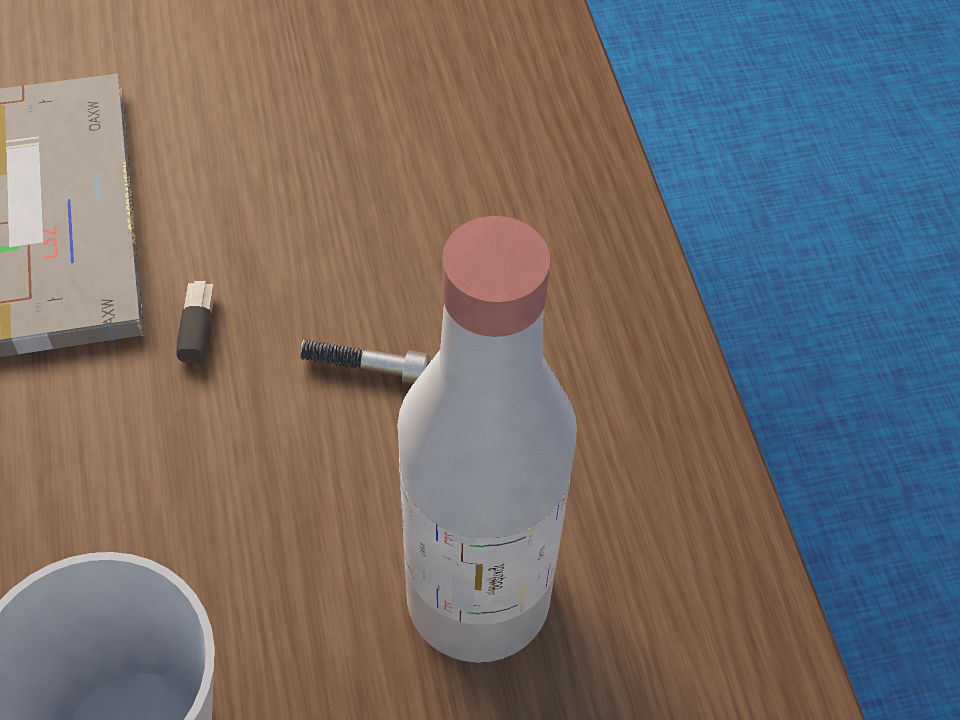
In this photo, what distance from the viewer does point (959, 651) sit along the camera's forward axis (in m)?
1.473

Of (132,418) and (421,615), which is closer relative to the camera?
(421,615)

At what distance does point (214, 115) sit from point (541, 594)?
33.0 cm

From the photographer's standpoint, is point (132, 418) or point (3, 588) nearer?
point (3, 588)

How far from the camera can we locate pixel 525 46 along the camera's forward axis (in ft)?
2.480

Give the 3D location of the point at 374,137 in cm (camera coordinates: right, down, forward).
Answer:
(-5.4, -11.5, 71.8)

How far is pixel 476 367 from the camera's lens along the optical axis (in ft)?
1.340

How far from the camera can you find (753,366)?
166.3cm

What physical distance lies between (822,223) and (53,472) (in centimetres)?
135.2

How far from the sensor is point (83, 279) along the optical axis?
650mm

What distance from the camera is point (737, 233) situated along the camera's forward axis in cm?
177.3

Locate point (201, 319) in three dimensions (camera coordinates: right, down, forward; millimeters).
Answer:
(-128, -19, 638)

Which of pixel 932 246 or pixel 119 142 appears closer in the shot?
pixel 119 142

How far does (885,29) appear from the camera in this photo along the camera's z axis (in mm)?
1981

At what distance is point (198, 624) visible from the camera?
488 mm

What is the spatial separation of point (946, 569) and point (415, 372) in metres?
1.073

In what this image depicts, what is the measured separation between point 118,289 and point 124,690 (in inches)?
7.54

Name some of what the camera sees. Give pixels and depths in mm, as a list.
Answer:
- bottle (486, 451): 435 mm
